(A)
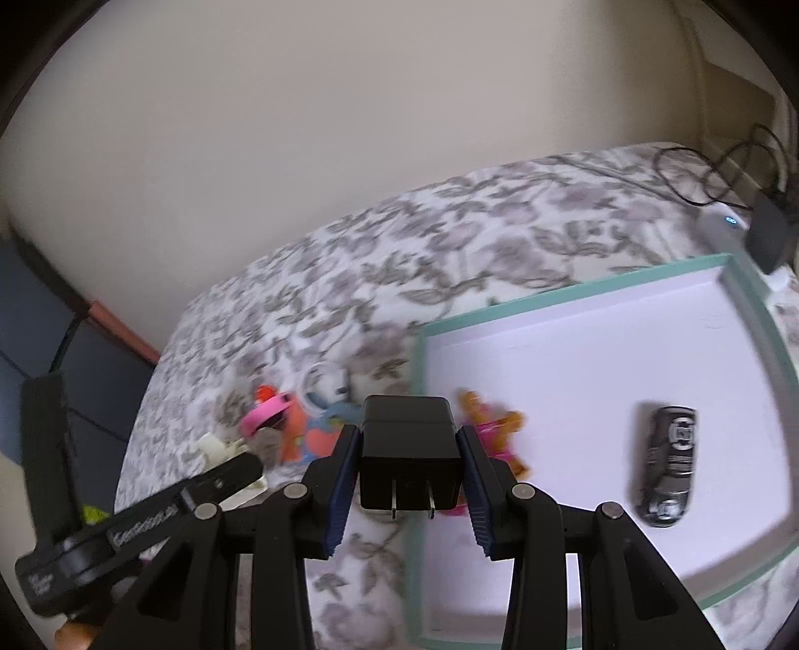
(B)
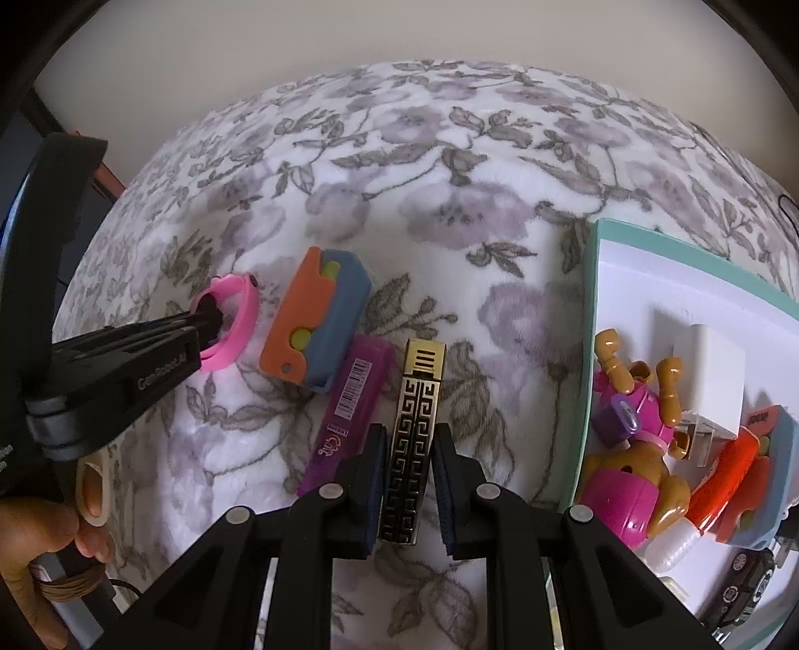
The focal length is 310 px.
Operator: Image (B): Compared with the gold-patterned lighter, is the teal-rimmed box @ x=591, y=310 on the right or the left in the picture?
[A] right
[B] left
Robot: A
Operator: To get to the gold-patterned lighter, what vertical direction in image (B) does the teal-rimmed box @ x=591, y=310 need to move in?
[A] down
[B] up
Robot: A
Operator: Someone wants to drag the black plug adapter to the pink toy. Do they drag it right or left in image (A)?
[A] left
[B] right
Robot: A
